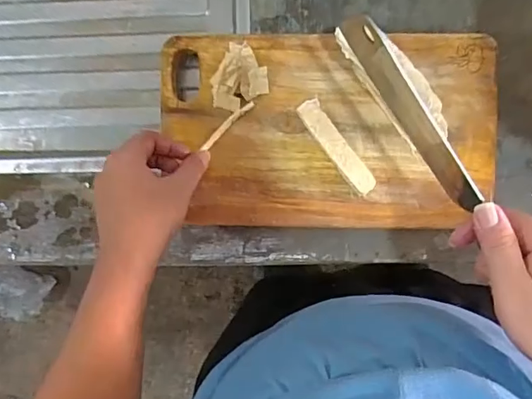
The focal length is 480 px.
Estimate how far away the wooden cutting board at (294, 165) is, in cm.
46.0
